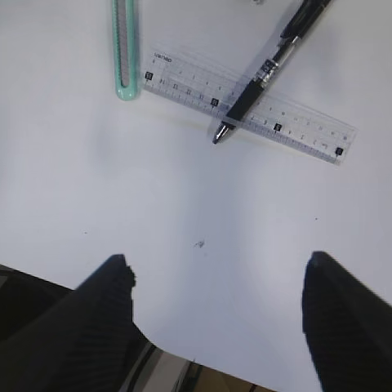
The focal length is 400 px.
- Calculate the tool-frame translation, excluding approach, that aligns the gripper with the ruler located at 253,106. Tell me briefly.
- You'd go 0.033m right and 0.001m up.
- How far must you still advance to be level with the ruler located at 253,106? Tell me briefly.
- Still 0.193m.
